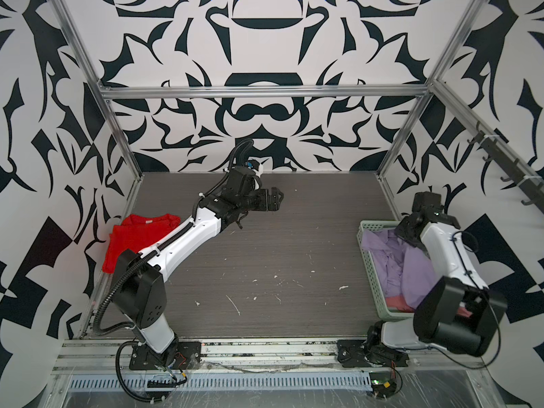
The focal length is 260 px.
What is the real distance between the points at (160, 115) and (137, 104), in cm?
9.4
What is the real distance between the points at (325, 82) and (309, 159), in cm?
36.9
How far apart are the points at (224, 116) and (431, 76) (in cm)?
77.0
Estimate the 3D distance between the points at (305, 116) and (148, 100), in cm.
62.8
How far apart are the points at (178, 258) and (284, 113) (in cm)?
77.0
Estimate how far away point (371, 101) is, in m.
1.006
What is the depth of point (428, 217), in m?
0.597
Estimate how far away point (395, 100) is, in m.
1.008
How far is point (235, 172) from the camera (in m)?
0.620
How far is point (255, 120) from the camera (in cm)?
107.2
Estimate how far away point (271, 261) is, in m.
0.955
